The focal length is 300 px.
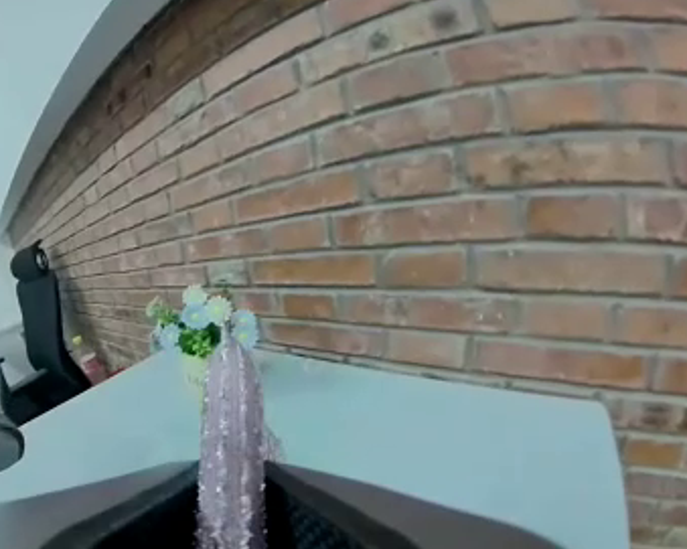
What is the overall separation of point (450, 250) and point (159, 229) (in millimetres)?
599

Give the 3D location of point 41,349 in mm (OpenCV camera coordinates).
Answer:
(-1329, 314, 914)

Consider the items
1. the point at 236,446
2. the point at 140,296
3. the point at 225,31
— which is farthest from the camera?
the point at 140,296

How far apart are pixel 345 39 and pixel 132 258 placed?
2.367 feet

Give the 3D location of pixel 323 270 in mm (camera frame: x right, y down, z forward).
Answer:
(-30, -7, 483)

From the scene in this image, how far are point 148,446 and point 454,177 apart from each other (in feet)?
1.67

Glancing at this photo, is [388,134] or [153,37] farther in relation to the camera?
[153,37]

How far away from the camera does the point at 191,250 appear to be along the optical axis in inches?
23.41

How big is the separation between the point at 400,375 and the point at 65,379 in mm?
1321

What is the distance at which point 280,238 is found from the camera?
1.631 ft

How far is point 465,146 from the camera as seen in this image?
0.36m

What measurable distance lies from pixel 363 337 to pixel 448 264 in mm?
167

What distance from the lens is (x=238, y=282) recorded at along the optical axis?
0.56 m

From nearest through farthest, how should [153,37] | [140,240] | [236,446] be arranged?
[236,446] → [153,37] → [140,240]

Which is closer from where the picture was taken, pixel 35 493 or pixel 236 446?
pixel 236 446

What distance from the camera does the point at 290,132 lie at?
439mm

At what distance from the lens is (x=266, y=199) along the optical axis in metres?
0.49

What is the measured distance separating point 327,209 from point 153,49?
50.0 centimetres

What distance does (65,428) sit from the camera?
0.32 meters

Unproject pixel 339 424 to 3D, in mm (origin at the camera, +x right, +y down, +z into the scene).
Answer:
(3, 180, 357)

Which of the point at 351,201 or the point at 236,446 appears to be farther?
the point at 351,201

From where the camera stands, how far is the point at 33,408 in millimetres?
716

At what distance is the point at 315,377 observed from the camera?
18.27 inches
